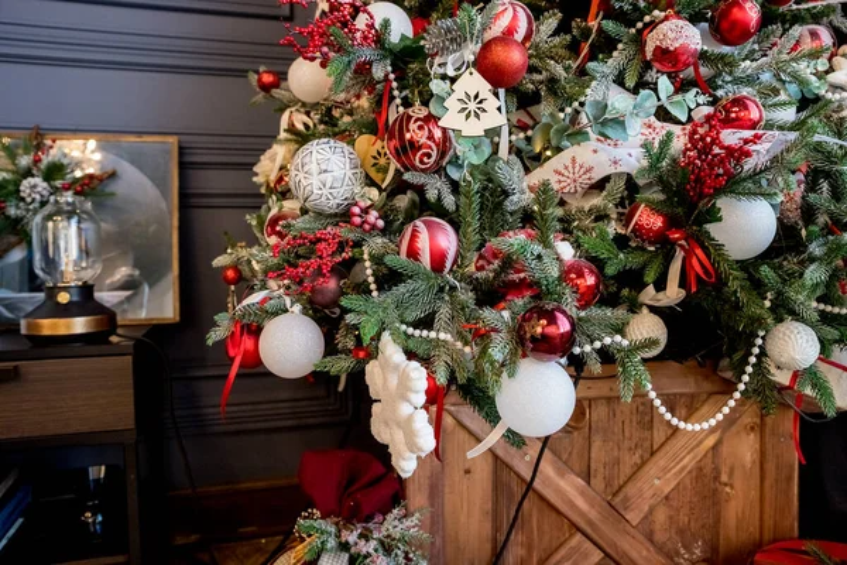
Am I right that the red berry sprig @ (713, 157) is wider than 6 cm? True or false? Answer: True.
How wide is the white textured ball ornament @ (537, 399) where the fingers would close on it? Use cm. Number only. Answer: 7.8
I need the width of the red ribbon @ (233, 372). Use cm. Number only. Answer: 1.0
